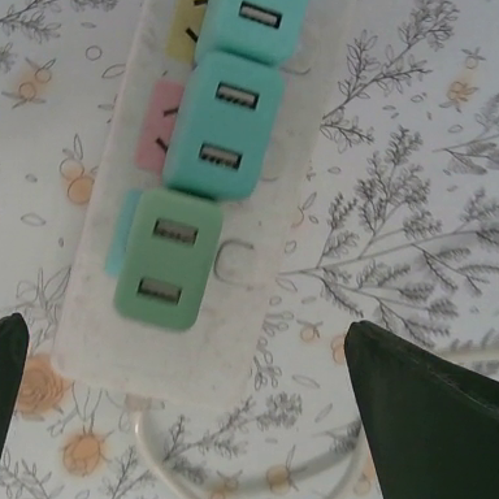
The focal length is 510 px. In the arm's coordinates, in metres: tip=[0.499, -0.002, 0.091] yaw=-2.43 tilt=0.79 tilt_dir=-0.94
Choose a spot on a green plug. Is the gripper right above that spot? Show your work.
Green plug: pixel (169, 264)
Going straight down, the gripper lands at: (184, 327)
Error right in the picture: about -0.004 m
Error up in the picture: about 0.020 m
Picture right, in the arm's axes = (cos(yaw), sin(yaw)) = (cos(-2.43), sin(-2.43)) = (-0.757, -0.653)
Picture up, in the arm's axes = (-sin(yaw), cos(yaw)) = (0.653, -0.757)
Move = error right * picture right + error up * picture up = -0.004 * (-0.757, -0.653) + 0.020 * (0.653, -0.757) = (0.016, -0.013) m
New position = tip + move = (0.499, -0.002) + (0.016, -0.013) = (0.515, -0.015) m
Length of the move = sqrt(0.016^2 + (-0.013)^2) = 0.021 m
Lined up (within 0.02 m)? 0.021 >= 0.02, so no
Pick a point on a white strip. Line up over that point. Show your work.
White strip: pixel (254, 312)
Going straight down, the gripper lands at: (184, 327)
Error right in the picture: about 0.031 m
Error up in the picture: about -0.004 m
Picture right, in the arm's axes = (cos(yaw), sin(yaw)) = (cos(-2.43), sin(-2.43)) = (-0.757, -0.653)
Picture up, in the arm's axes = (-sin(yaw), cos(yaw)) = (0.653, -0.757)
Move = error right * picture right + error up * picture up = 0.031 * (-0.757, -0.653) + (-0.004) * (0.653, -0.757) = (-0.026, -0.017) m
New position = tip + move = (0.499, -0.002) + (-0.026, -0.017) = (0.473, -0.019) m
Length of the move = sqrt((-0.026)^2 + (-0.017)^2) = 0.031 m
Lined up to begin with (within 0.02 m)? 0.031 >= 0.02, so no
